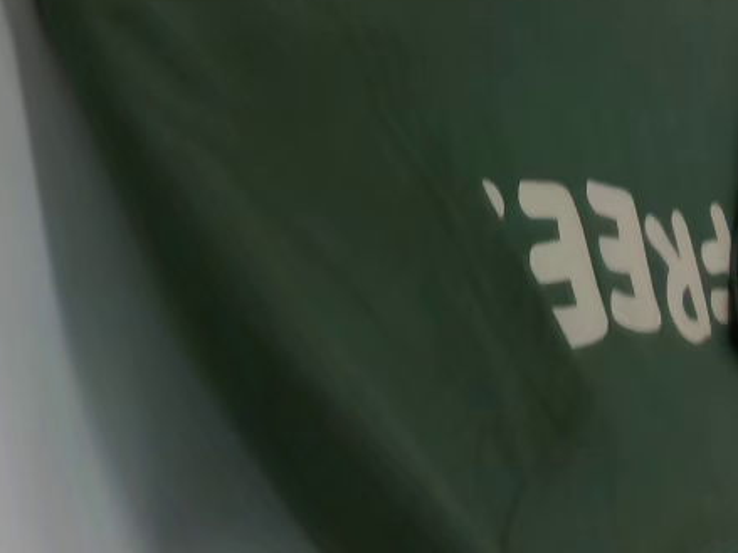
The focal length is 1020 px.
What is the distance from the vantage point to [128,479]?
19.6 centimetres

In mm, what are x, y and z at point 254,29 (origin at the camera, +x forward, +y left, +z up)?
(246, 27, 59)

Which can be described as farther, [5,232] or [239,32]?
[239,32]

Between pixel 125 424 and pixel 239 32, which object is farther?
pixel 239 32

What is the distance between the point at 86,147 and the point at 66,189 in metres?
0.011

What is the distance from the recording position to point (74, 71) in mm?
206

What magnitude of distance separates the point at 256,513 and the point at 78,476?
0.139ft

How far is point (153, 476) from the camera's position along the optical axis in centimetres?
20.0

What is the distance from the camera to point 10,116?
0.196 meters

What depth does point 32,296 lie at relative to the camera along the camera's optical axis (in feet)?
0.626

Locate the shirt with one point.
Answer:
(412, 315)

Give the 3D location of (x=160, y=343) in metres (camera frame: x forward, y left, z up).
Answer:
(0.209, 0.043, -0.014)

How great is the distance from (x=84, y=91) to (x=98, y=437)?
0.227 feet

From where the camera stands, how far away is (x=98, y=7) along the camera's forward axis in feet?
0.690

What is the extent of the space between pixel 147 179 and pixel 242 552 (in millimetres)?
80

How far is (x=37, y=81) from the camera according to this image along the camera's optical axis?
20.2 centimetres

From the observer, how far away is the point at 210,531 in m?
0.207
